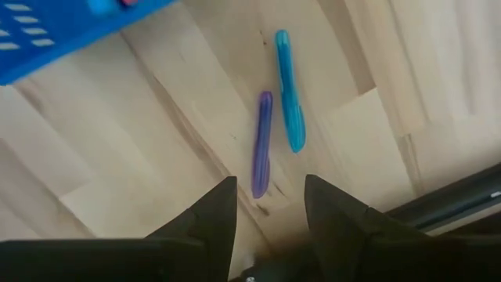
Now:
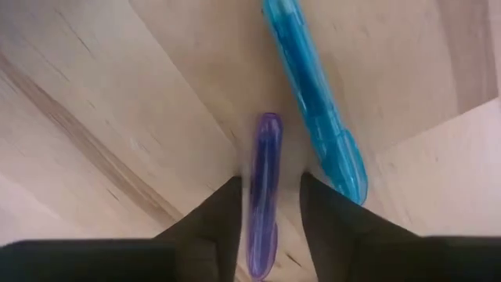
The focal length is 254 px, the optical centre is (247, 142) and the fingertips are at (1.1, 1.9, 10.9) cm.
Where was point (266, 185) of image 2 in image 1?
[265, 132]
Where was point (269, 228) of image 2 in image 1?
[265, 160]
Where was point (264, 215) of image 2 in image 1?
[262, 150]
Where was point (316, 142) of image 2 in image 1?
[285, 108]
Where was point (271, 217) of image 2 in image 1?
[266, 152]
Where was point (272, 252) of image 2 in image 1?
[266, 178]
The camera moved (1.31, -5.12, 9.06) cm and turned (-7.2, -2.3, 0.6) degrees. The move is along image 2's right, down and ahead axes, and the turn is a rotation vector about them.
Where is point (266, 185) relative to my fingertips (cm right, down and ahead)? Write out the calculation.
Same point in image 1: (265, 132)
Lens distortion: small
Without the rotation = (265, 132) rotated by (7.2, 2.3, -0.6) degrees = (275, 99)
Parallax in y = 99 - 185 = -86 px
Pixels from centre = 99 - 142 = -43 px
Depth = (focal length · move down - pixels from centre · move ahead) / parallax = (254 · (-5.12) - (-43) · 9.06) / (-86) = (-1300.48 - (-389.58)) / (-86) = -910.9 / (-86) = 10.6 cm
Right of the camera = (x - centre x) · depth / focal length = (266 - 247) · 10.6 / 254 = 0.8 cm
Down from the camera = (y - centre y) · depth / focal length = (185 - 142) · 10.6 / 254 = 1.8 cm
From the fingertips = (right, down, depth) - fingertips = (0.8, 1.8, 10.6) - (1.1, 1.9, 10.9) = (-0.3, -0.1, -0.3) cm
Would the fingertips close on that exact spot? yes
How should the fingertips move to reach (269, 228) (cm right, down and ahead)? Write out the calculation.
Same point in image 1: (265, 160)
Lens distortion: small
Without the rotation = (265, 160) rotated by (7.2, 2.3, -0.6) degrees = (275, 128)
Parallax in y = 128 - 228 = -100 px
Pixels from centre = 128 - 142 = -14 px
Depth = (focal length · move down - pixels from centre · move ahead) / parallax = (254 · (-5.12) - (-14) · 9.06) / (-100) = (-1300.48 - (-126.84)) / (-100) = -1173.64 / (-100) = 11.7 cm
Right of the camera = (x - centre x) · depth / focal length = (269 - 247) · 11.7 / 254 = 1.0 cm
Down from the camera = (y - centre y) · depth / focal length = (228 - 142) · 11.7 / 254 = 4.0 cm
From the fingertips = (right, down, depth) - fingertips = (1.0, 4.0, 11.7) - (1.1, 1.9, 10.9) = (-0.1, 2.1, 0.8) cm
Would the fingertips close on that exact spot? no
